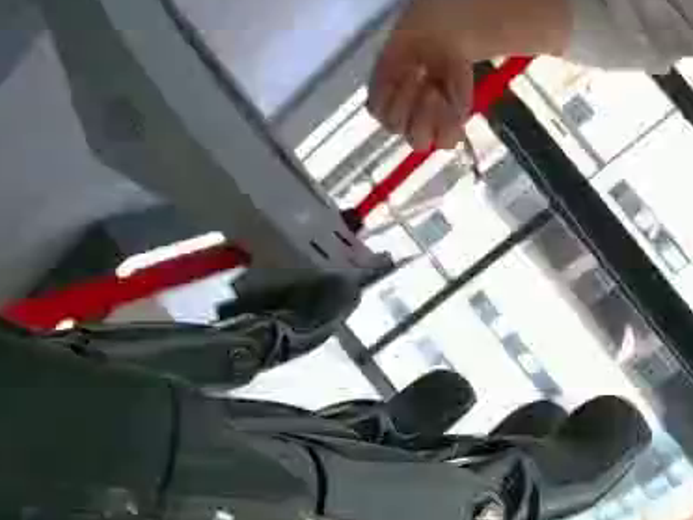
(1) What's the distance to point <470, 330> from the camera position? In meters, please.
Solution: Somewhere near 3.933 meters.
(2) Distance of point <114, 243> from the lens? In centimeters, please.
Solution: 336.2 centimeters or so.
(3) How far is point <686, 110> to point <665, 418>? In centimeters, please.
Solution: roughly 140.1 centimeters
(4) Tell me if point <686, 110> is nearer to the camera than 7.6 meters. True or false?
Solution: True.
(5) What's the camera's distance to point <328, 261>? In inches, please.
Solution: 56.1 inches.
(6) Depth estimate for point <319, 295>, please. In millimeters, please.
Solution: The camera is 1354 millimeters from point <319, 295>.
